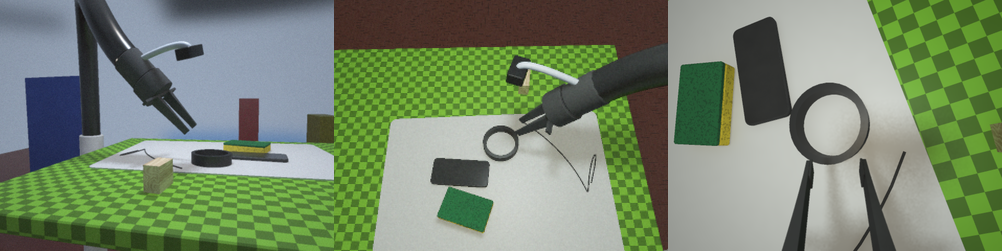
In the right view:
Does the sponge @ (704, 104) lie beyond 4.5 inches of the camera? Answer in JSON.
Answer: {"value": true}
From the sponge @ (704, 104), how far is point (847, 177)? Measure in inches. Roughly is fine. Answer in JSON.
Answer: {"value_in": 8}
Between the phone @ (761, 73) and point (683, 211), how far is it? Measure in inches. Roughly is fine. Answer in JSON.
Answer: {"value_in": 9}
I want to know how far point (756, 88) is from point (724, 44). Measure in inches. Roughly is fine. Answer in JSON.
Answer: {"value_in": 4}
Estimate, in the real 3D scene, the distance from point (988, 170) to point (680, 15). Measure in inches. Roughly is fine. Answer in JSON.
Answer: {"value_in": 19}
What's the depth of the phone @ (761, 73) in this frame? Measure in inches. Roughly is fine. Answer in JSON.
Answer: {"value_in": 10}
